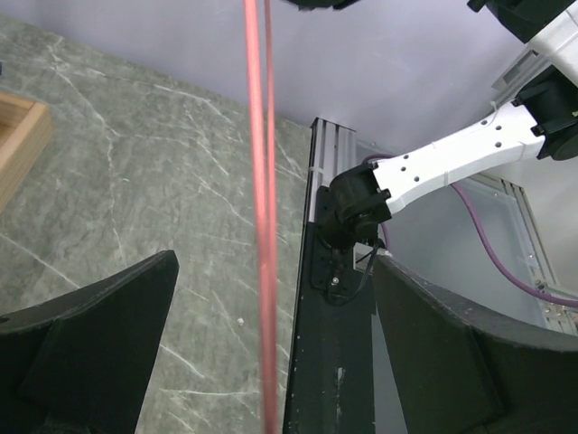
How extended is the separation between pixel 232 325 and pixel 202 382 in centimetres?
7.6

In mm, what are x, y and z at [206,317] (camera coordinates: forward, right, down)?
(451, -104, 126)

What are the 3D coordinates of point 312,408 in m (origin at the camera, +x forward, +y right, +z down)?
(0.435, 0.030, 0.234)

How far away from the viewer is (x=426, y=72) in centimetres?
65.5

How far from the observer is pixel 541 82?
40.7 cm

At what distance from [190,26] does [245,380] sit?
577 millimetres

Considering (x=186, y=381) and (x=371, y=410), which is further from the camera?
(x=371, y=410)

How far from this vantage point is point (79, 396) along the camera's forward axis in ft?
0.269

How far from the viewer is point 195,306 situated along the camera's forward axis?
0.454m

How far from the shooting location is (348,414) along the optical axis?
445 millimetres

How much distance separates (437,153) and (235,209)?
0.987ft

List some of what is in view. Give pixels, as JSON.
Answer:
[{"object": "bare pink hanger", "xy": [262, 226]}]

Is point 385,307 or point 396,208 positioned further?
point 396,208

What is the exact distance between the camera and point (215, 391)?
1.343 ft

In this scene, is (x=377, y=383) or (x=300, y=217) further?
(x=300, y=217)

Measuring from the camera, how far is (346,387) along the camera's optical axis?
46.2cm

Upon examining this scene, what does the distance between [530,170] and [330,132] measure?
554mm

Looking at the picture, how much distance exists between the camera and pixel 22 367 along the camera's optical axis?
6.4 centimetres
